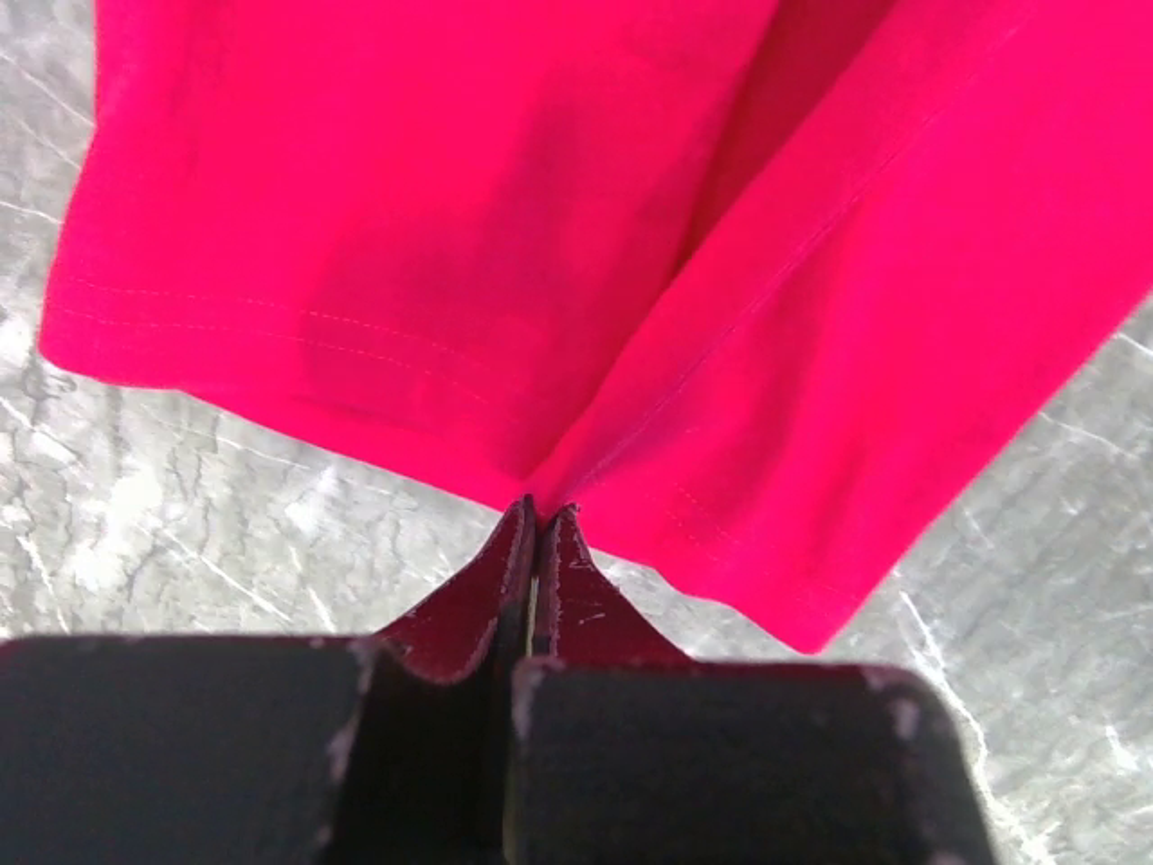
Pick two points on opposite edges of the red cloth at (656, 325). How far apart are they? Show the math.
Physical size: about 23.4 cm
Edges: (44, 325), (1116, 325)
Size in the image = 1116 - 44 = 1072 px
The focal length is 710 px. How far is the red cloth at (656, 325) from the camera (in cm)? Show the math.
Depth = focal length * physical size / size in the image = 710 * 23.4 / 1072 = 15.5 cm
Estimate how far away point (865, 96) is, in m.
0.129
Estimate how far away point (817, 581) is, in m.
0.187
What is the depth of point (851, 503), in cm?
17.7
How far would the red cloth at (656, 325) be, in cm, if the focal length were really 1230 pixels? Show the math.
Depth = focal length * physical size / size in the image = 1230 * 23.4 / 1072 = 26.8 cm
